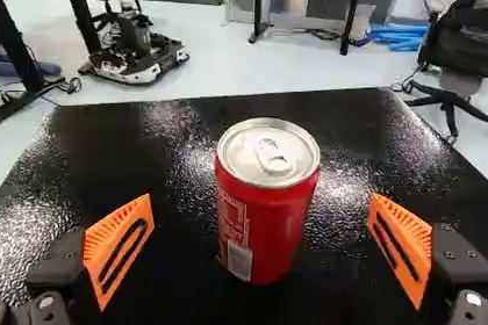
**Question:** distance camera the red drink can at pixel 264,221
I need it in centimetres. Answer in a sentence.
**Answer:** The distance from the camera to the red drink can at pixel 264,221 comes out to 15cm.

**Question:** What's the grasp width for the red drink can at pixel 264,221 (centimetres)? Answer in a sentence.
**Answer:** The span of the red drink can at pixel 264,221 from edge to edge is 5cm.

